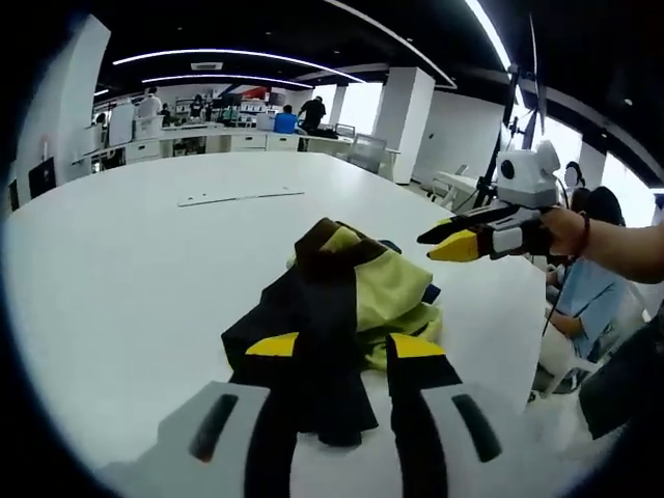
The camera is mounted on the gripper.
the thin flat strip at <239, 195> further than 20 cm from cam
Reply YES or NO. YES
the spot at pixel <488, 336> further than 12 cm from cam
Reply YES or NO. YES
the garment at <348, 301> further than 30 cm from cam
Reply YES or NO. NO
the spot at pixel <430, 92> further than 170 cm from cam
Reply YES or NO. YES
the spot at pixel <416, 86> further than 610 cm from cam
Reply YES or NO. NO
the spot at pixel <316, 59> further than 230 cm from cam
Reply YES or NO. YES
